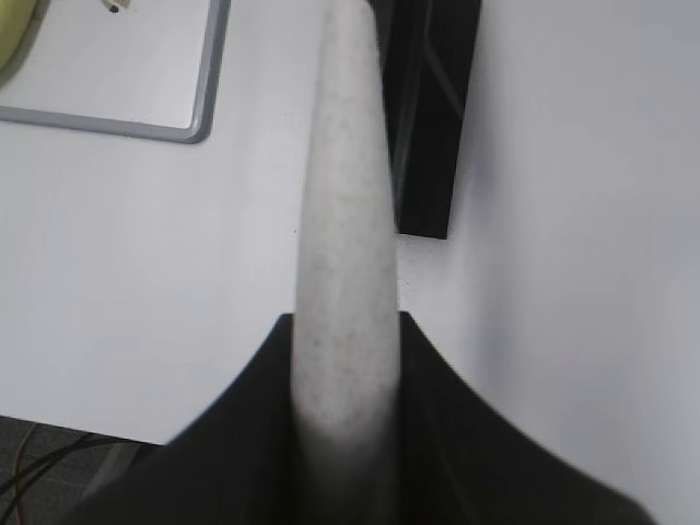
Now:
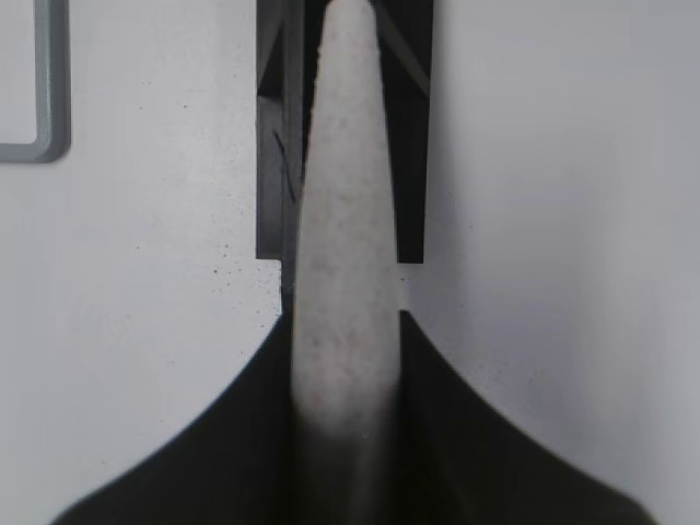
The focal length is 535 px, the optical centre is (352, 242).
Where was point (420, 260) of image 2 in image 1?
[443, 237]
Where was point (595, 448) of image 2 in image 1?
[567, 399]
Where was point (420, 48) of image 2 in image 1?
[457, 87]
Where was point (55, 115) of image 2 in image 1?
[203, 111]
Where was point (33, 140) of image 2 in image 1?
[187, 125]
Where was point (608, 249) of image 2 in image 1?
[585, 243]
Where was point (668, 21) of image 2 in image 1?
[638, 83]
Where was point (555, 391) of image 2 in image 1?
[538, 348]
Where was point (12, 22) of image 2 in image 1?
[185, 48]
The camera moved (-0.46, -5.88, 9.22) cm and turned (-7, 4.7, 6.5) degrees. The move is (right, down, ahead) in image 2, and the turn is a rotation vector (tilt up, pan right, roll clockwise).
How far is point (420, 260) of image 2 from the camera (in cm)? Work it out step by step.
Match in image 1: (443, 237)
Lens distortion: small
Corrected for the turn = (443, 237) rotated by (7, -4.7, -6.5) degrees = (394, 164)
Parallax in y = 164 - 260 = -96 px
Pixels from centre = 164 - 242 = -78 px
Depth = (focal length * move down - pixels from centre * move ahead) / parallax = (535 * (-5.88) - (-78) * 9.22) / (-96) = (-3145.8 - (-719.16)) / (-96) = -2426.64 / (-96) = 25.3 cm
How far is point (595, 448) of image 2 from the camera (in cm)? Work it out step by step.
Match in image 1: (567, 399)
Lens distortion: small
Corrected for the turn = (567, 399) rotated by (7, -4.7, -6.5) degrees = (525, 305)
Parallax in y = 305 - 448 = -143 px
Pixels from centre = 305 - 242 = 63 px
Depth = (focal length * move down - pixels from centre * move ahead) / parallax = (535 * (-5.88) - 63 * 9.22) / (-143) = (-3145.8 - 580.86) / (-143) = -3726.66 / (-143) = 26.1 cm
